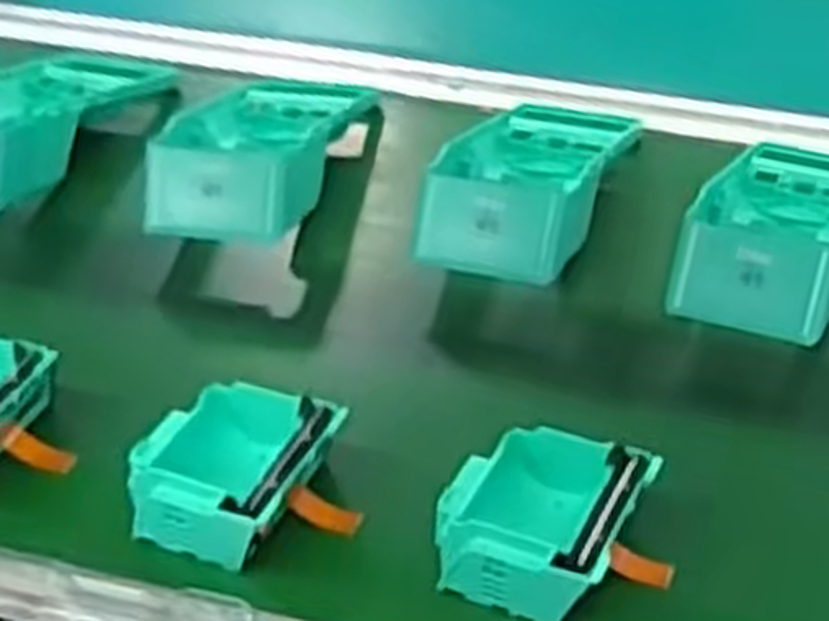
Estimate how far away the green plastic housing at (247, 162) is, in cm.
73.3
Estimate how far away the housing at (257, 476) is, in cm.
55.2
